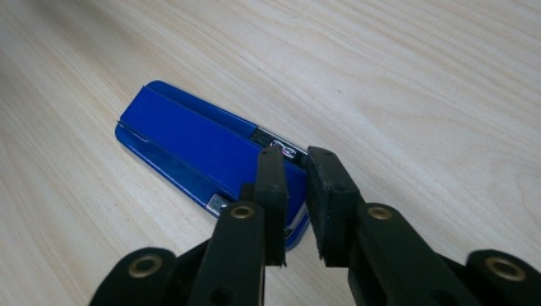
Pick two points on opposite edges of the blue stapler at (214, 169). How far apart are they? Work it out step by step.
Real size: about 5.5 cm
Endpoints: (198, 202), (241, 117)
Size in the image = sqrt((241 - 198)^2 + (202 - 117)^2) = 95 px
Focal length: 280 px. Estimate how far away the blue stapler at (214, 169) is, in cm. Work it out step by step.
Depth = focal length * real size / size in the image = 280 * 5.5 / 95 = 16.2 cm
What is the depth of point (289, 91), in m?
0.178
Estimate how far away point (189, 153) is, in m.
0.155
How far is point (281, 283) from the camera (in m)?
0.146
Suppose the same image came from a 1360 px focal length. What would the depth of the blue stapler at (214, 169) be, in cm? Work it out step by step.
Depth = focal length * real size / size in the image = 1360 * 5.5 / 95 = 78.7 cm
